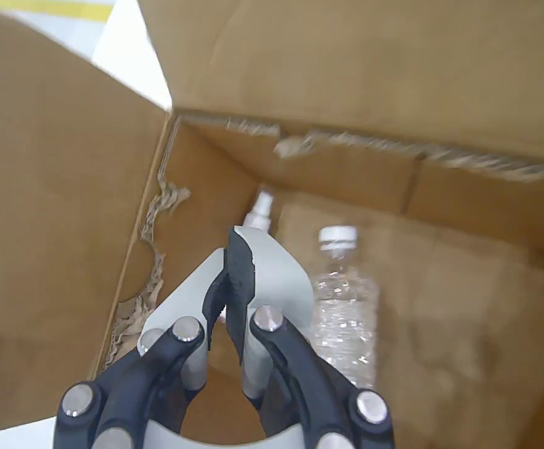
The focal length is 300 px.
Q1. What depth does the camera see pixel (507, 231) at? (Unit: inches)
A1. 9.0 inches.

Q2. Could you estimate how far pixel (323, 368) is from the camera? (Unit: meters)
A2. 0.073 meters.

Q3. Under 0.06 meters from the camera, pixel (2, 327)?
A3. No.

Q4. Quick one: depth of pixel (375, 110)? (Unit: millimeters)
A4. 147 millimeters.

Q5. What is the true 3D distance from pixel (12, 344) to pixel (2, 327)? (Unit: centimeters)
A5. 1.3 centimeters.

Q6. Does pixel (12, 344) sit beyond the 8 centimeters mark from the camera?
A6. Yes.

